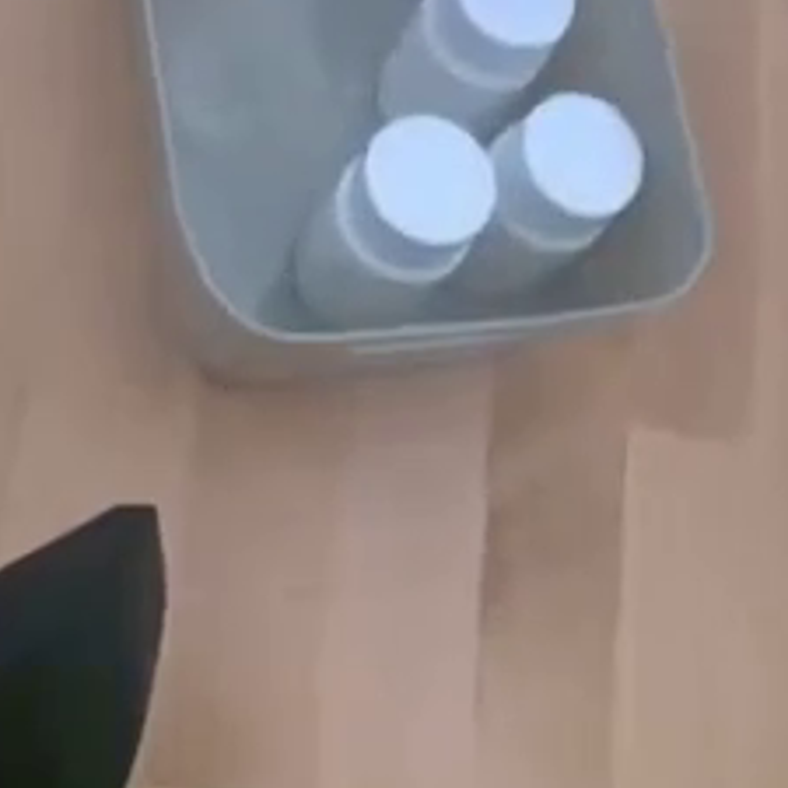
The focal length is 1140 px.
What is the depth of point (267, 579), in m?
0.328
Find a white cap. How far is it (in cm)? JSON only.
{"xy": [422, 169], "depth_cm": 28.9}
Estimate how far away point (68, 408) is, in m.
0.321
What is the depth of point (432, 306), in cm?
34.8
